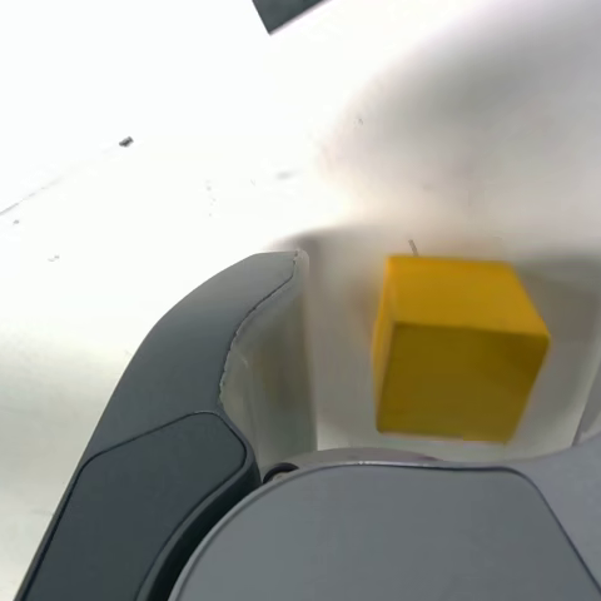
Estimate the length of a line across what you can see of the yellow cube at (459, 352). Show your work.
Actual size ≈ 5.3 cm
Edge pixels: (453, 437), (467, 261)
Size in the image = sqrt((467 - 453)^2 + (437 - 261)^2) = 177 px
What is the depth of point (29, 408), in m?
0.212
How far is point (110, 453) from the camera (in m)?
0.071
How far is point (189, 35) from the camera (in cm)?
12.9
